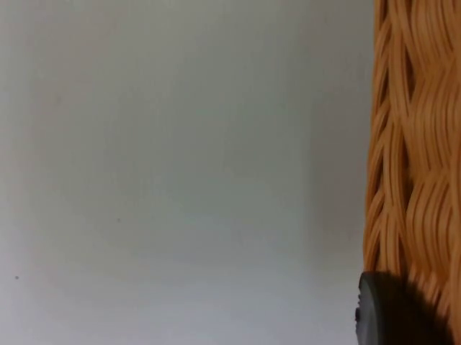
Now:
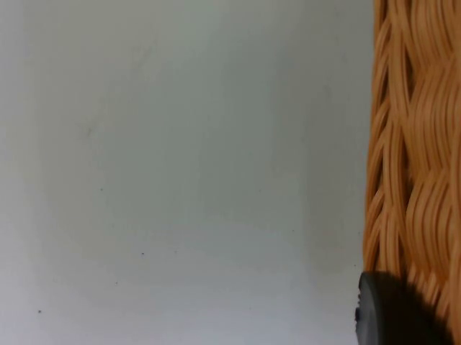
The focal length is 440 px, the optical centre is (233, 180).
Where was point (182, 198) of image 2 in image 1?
[160, 168]
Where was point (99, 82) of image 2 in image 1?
[69, 52]
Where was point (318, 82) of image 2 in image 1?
[299, 45]
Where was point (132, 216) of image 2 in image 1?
[109, 187]
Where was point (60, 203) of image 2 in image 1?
[36, 176]
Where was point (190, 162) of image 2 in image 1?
[167, 132]
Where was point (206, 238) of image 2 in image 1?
[186, 207]
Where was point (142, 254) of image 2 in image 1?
[122, 224]
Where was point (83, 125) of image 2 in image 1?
[55, 97]
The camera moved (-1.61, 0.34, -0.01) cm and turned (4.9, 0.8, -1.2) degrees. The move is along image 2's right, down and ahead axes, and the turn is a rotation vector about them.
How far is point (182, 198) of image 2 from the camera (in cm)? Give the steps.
Same point in image 1: (160, 168)
Lens distortion: small
Corrected for the turn = (160, 168) rotated by (-4.9, -0.8, 1.2) degrees = (153, 204)
Shift in x = 153 - 182 = -29 px
Pixels from centre = 153 - 233 = -80 px
Depth = (focal length * move right - pixels from centre * move ahead) / shift = (440 * (-1.61) - (-80) * (-0.01)) / (-29) = (-708.4 - 0.8) / (-29) = -709.2 / (-29) = 24.5 cm
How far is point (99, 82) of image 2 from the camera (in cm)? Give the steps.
Same point in image 1: (69, 52)
Lens distortion: small
Corrected for the turn = (69, 52) rotated by (-4.9, -0.8, 1.2) degrees = (68, 88)
Shift in x = 68 - 99 = -31 px
Pixels from centre = 68 - 233 = -165 px
Depth = (focal length * move right - pixels from centre * move ahead) / shift = (440 * (-1.61) - (-165) * (-0.01)) / (-31) = (-708.4 - 1.65) / (-31) = -710.05 / (-31) = 22.9 cm
